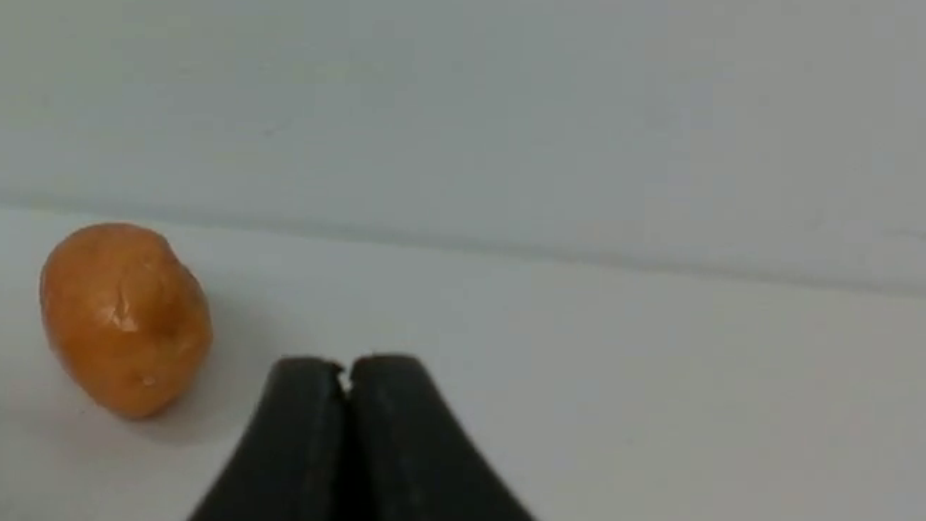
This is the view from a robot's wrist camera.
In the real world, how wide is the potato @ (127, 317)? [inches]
2.3 inches.
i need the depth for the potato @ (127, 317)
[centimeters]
46.7 centimeters.
